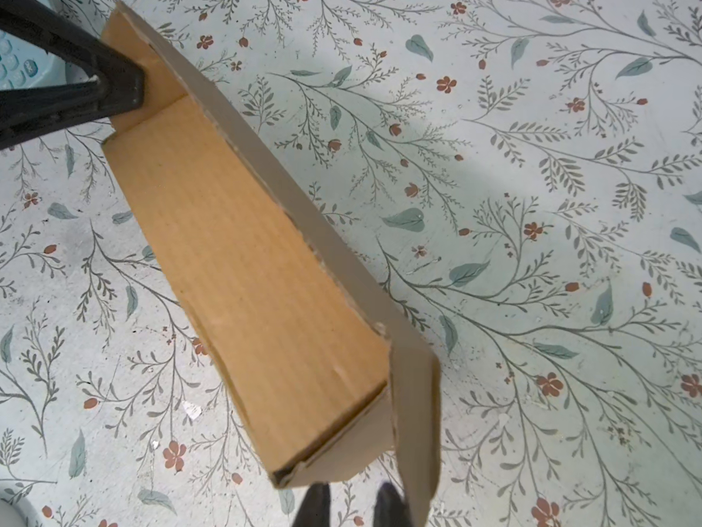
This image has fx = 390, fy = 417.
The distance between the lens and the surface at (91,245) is 13 in.
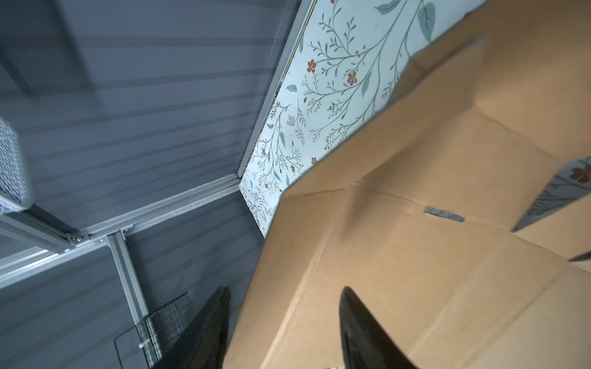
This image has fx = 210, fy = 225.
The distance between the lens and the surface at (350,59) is 10 in.
